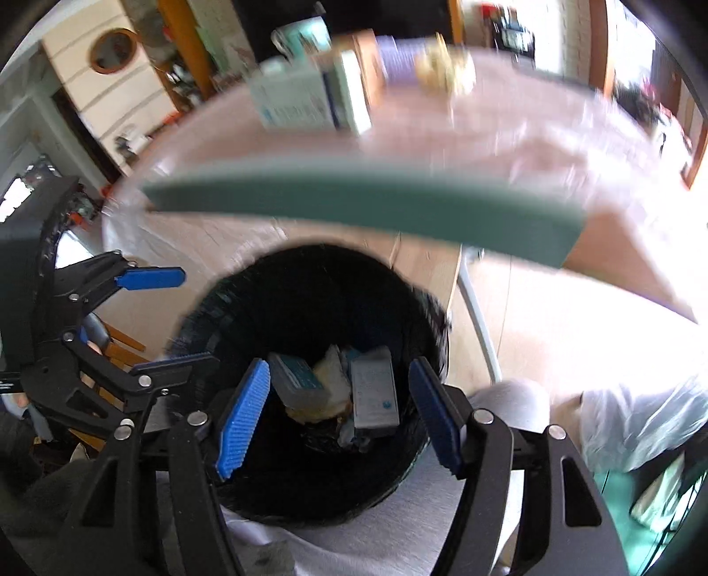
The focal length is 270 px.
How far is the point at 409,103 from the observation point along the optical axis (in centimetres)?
18.7

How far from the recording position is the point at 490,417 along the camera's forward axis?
0.07 meters

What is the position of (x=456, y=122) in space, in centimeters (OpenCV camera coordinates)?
(8.6, -13.0, 15.8)

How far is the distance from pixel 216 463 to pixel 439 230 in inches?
4.97

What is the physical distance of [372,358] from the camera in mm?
302

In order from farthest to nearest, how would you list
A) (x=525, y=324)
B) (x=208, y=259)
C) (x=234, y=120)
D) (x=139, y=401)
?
1. (x=525, y=324)
2. (x=208, y=259)
3. (x=234, y=120)
4. (x=139, y=401)

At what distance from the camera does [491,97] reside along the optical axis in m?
0.18

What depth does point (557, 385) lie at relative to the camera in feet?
2.27

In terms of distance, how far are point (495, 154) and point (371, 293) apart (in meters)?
0.17

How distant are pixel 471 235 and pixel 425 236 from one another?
0.02m

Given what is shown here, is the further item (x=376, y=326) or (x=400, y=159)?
(x=376, y=326)

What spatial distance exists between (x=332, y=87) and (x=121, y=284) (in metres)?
0.20

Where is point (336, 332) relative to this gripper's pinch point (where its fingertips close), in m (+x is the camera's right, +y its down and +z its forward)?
(-0.006, 0.007, 0.214)

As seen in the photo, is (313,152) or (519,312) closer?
(313,152)

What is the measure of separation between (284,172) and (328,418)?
299 mm

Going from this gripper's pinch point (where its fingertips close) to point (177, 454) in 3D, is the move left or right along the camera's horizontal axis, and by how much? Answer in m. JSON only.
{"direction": "left", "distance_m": 0.045}

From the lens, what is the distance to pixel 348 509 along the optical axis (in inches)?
5.58

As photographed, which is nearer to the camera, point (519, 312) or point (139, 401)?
point (139, 401)

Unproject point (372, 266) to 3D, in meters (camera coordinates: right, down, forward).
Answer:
(0.028, -0.027, 0.232)

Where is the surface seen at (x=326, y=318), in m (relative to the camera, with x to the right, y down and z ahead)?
(-0.016, 0.024, 0.324)

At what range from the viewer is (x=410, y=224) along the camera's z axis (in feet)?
0.41

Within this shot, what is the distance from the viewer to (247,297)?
267 millimetres

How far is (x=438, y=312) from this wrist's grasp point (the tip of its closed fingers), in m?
0.10

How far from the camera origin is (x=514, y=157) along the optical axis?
0.13 meters

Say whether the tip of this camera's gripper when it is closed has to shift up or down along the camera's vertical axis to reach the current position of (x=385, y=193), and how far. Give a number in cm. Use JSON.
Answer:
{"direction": "up", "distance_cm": 8.3}

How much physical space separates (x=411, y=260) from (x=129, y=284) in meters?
0.46

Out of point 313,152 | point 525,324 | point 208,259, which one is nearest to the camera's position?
point 313,152
